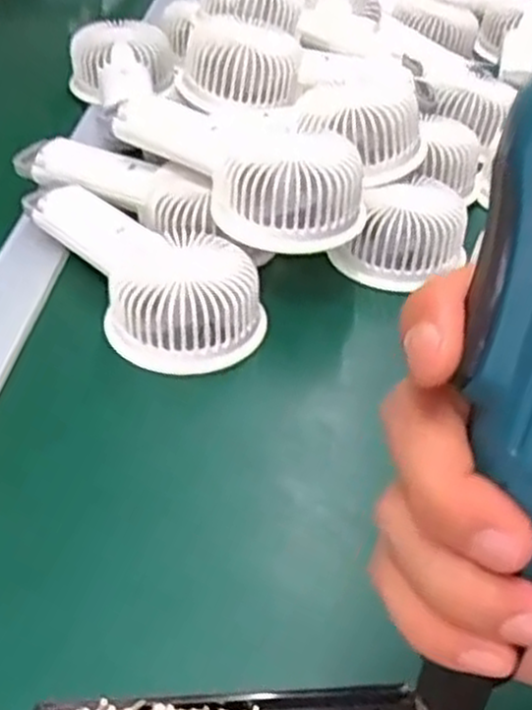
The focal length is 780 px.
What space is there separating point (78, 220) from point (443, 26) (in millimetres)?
409

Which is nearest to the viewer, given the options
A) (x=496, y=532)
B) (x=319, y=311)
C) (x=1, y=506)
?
(x=496, y=532)

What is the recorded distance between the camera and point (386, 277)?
491 mm

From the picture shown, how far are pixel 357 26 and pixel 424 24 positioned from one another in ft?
0.28

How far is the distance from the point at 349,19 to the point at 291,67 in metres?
0.14

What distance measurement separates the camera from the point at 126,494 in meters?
0.46

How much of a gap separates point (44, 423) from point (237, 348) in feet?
0.39

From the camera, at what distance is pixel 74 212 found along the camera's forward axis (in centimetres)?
48.7

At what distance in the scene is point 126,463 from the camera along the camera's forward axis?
453mm

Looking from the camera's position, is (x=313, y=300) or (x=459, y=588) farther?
(x=313, y=300)

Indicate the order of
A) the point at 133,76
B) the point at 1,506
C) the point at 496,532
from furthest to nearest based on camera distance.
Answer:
the point at 133,76 > the point at 1,506 > the point at 496,532

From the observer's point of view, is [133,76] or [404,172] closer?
[404,172]

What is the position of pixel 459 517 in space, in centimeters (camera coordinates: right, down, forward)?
(4.5, 3.8, 17.6)

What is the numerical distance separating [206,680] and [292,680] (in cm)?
5.5

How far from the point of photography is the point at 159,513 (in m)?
0.46

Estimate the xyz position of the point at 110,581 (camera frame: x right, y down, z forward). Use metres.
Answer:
(-0.094, 0.137, 0.459)

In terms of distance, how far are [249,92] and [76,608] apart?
1.174 ft

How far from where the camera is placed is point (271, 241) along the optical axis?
1.459 feet

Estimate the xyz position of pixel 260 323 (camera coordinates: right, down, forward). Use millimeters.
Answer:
(-3, -17, 447)

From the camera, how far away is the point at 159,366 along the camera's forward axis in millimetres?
424

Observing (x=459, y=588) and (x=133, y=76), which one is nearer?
(x=459, y=588)

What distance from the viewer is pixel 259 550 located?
1.530ft

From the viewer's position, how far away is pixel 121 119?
50.3cm
